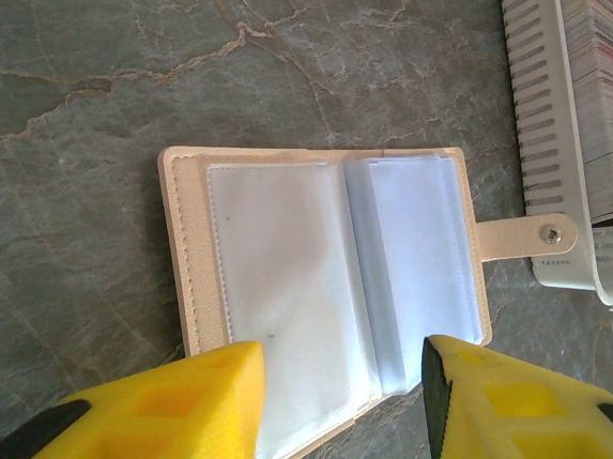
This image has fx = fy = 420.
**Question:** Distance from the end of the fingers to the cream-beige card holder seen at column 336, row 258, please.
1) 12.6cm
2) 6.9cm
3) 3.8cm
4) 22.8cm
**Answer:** 2

